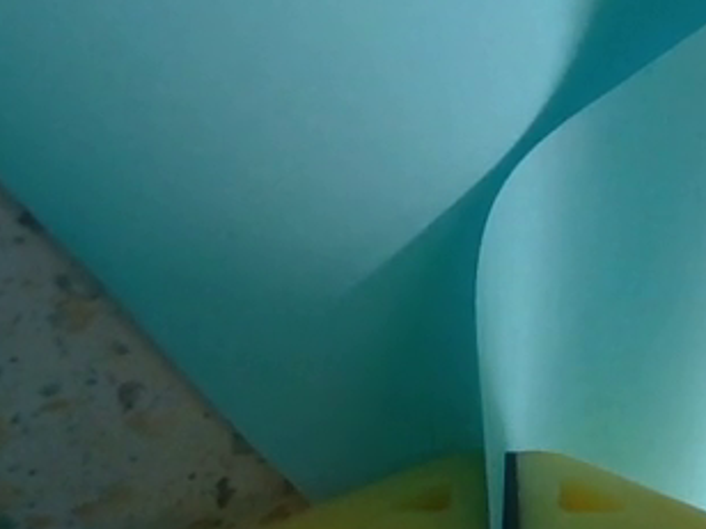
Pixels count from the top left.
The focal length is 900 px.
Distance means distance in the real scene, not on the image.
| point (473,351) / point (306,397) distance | 2 centimetres |
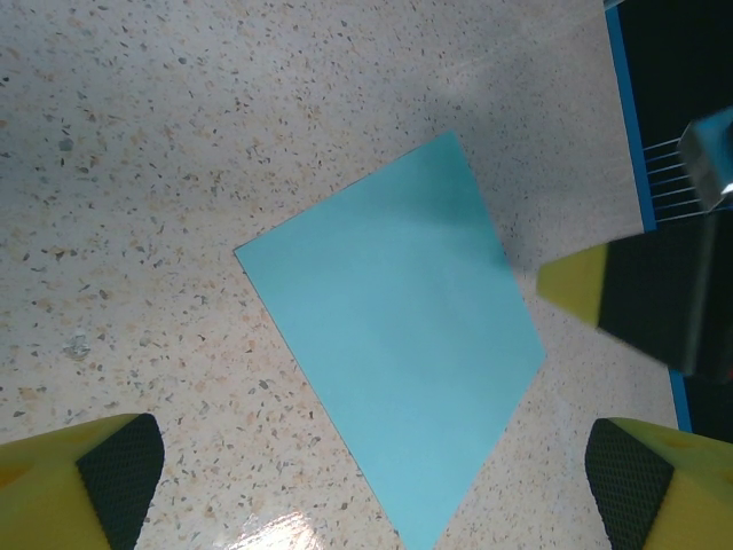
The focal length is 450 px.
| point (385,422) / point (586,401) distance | 26 centimetres |
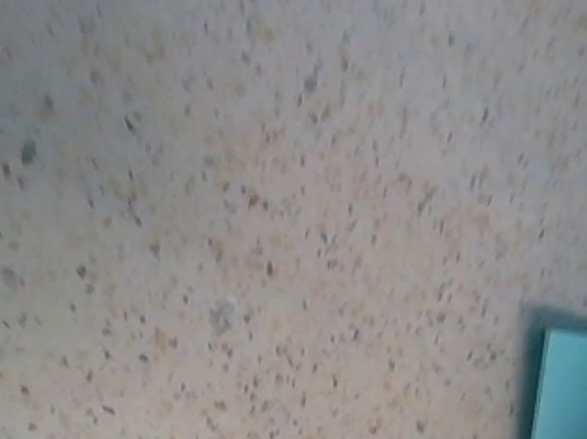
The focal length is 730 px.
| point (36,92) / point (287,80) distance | 7 centimetres |
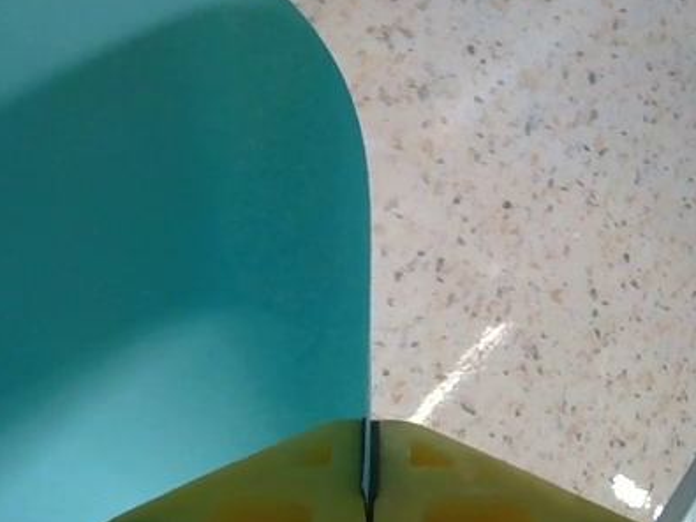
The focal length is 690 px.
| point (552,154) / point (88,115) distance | 12 centimetres |
